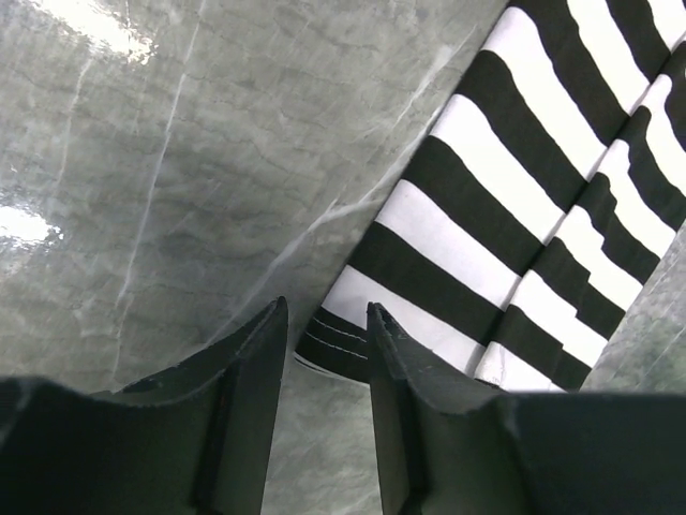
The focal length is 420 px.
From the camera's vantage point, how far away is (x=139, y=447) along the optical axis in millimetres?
51

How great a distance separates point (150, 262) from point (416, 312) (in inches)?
4.19

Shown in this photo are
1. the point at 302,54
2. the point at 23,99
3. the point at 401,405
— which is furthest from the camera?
the point at 302,54

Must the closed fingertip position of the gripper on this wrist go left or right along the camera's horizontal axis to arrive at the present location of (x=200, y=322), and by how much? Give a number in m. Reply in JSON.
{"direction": "left", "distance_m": 0.041}

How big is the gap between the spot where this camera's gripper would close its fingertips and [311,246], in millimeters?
23

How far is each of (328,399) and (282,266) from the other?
65 millimetres

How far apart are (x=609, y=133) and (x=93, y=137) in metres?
0.220

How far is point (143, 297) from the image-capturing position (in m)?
0.129

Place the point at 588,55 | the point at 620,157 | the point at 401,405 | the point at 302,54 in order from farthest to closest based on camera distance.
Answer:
the point at 620,157
the point at 588,55
the point at 302,54
the point at 401,405

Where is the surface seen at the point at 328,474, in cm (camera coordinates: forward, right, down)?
(18.9, -0.6, 9.7)

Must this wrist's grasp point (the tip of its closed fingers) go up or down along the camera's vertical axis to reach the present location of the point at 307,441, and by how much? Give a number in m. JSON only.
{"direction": "down", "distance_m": 0.059}

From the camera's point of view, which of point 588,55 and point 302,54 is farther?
point 588,55

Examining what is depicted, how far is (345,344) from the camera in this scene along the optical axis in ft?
0.544

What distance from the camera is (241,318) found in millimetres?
147

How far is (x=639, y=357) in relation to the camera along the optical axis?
0.991 ft

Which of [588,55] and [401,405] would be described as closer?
[401,405]

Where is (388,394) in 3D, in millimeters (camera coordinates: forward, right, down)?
(82, 9, 26)

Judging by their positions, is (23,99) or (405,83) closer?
(23,99)

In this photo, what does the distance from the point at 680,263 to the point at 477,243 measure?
20.4 centimetres

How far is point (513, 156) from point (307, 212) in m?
0.097

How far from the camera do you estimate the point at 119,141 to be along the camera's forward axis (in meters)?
0.114

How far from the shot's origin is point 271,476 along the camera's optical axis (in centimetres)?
17.4

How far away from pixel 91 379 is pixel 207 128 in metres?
0.085

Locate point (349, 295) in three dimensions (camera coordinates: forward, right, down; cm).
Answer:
(16.3, 0.3, 1.4)

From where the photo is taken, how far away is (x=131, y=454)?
0.163 ft

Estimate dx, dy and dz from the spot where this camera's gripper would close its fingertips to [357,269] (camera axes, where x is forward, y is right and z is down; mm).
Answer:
(12, 12, -14)

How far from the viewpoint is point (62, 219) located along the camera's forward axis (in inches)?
4.46
